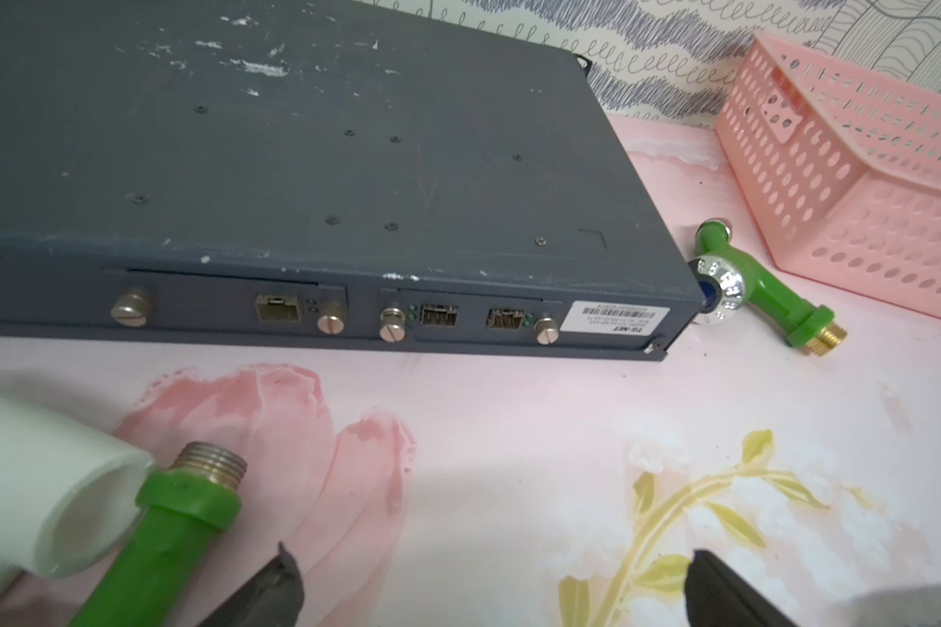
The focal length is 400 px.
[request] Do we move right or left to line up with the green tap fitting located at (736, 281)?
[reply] right
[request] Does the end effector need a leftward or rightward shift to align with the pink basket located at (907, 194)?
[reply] right
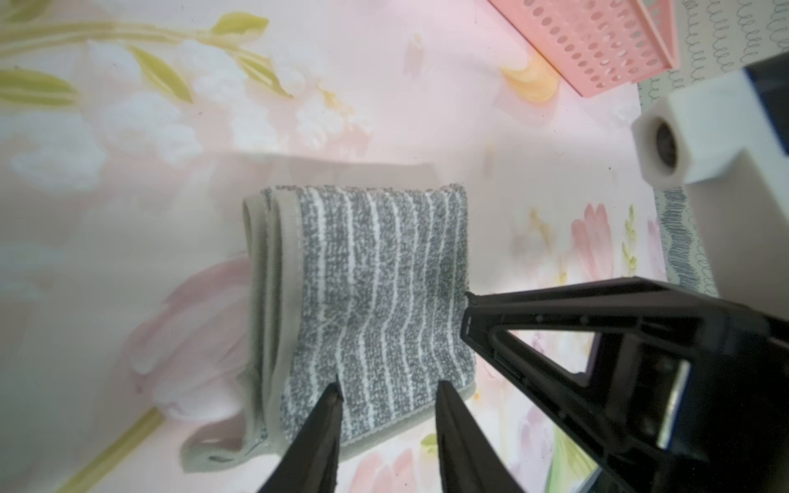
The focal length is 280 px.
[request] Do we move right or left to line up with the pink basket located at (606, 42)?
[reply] right
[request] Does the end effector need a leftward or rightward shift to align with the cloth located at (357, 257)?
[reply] left
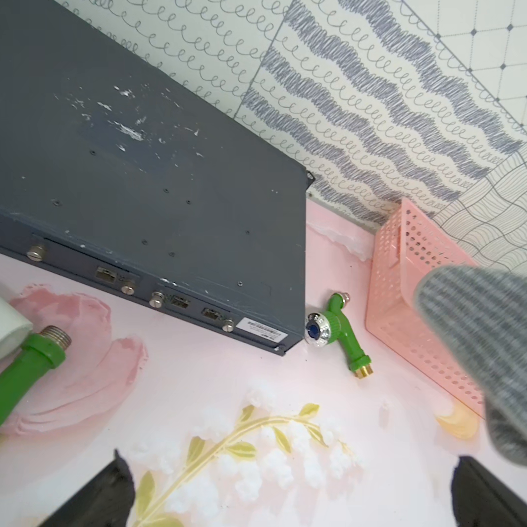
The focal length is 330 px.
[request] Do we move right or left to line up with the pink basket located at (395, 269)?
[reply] right
